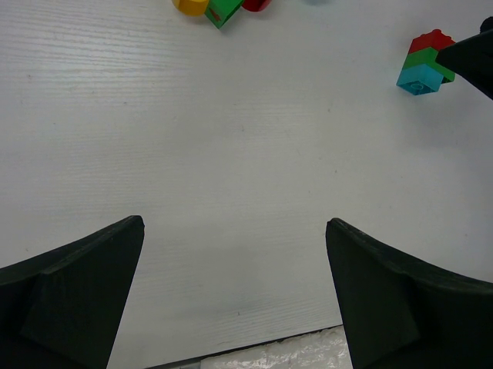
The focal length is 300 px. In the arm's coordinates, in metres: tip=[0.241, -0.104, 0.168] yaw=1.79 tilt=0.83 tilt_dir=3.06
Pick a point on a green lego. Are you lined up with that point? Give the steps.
Green lego: at (427, 55)
Where the gripper would land if lowered straight down: (188, 191)
Offset right in the image ≈ 0.247 m
Offset up in the image ≈ 0.145 m
Image right, in the arm's axes = (cos(yaw), sin(yaw)) = (cos(1.79), sin(1.79)) = (-0.217, 0.976)
Image up, in the arm's axes = (-sin(yaw), cos(yaw)) = (-0.976, -0.217)
Move = offset right × image right + offset up × image up = 0.247 × (-0.217, 0.976) + 0.145 × (-0.976, -0.217) = (-0.195, 0.210) m
Target = tip + move = (0.241, -0.104) + (-0.195, 0.210) = (0.046, 0.106) m
Length of the move = √((-0.195)² + 0.210²) = 0.287 m
Lined up (within 0.02 m)? 0.287 ≥ 0.02, so no
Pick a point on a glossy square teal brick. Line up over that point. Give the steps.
Glossy square teal brick: at (420, 80)
Where the gripper would land if lowered straight down: (188, 191)
Offset right in the image ≈ 0.242 m
Offset up in the image ≈ 0.119 m
Image right, in the arm's axes = (cos(yaw), sin(yaw)) = (cos(1.79), sin(1.79)) = (-0.217, 0.976)
Image up, in the arm's axes = (-sin(yaw), cos(yaw)) = (-0.976, -0.217)
Move = offset right × image right + offset up × image up = 0.242 × (-0.217, 0.976) + 0.119 × (-0.976, -0.217) = (-0.169, 0.210) m
Target = tip + move = (0.241, -0.104) + (-0.169, 0.210) = (0.072, 0.106) m
Length of the move = √((-0.169)² + 0.210²) = 0.270 m
Lined up already (within 0.02 m)? 0.270 ≥ 0.02, so no
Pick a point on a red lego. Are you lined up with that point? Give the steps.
Red lego: at (435, 40)
Where the gripper would land if lowered straight down: (188, 191)
Offset right in the image ≈ 0.257 m
Offset up in the image ≈ 0.162 m
Image right, in the arm's axes = (cos(yaw), sin(yaw)) = (cos(1.79), sin(1.79)) = (-0.217, 0.976)
Image up, in the arm's axes = (-sin(yaw), cos(yaw)) = (-0.976, -0.217)
Move = offset right × image right + offset up × image up = 0.257 × (-0.217, 0.976) + 0.162 × (-0.976, -0.217) = (-0.214, 0.216) m
Target = tip + move = (0.241, -0.104) + (-0.214, 0.216) = (0.027, 0.112) m
Length of the move = √((-0.214)² + 0.216²) = 0.304 m
Lined up (within 0.02 m)? 0.304 ≥ 0.02, so no
